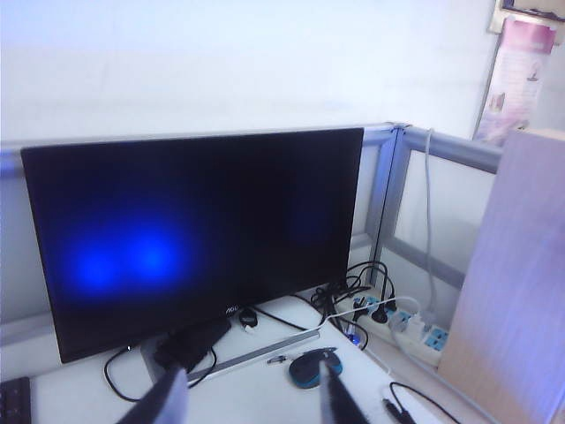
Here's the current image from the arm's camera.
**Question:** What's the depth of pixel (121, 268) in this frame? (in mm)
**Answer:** Looks like 593 mm.

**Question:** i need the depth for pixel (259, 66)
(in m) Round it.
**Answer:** 0.76 m from the camera.

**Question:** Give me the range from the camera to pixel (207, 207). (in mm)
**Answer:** Roughly 630 mm from the viewpoint.

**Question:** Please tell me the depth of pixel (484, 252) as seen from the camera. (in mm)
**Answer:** Somewhere near 694 mm.

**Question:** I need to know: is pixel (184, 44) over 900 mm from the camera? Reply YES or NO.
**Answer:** NO.

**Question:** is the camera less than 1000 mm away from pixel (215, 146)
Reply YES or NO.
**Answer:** YES.

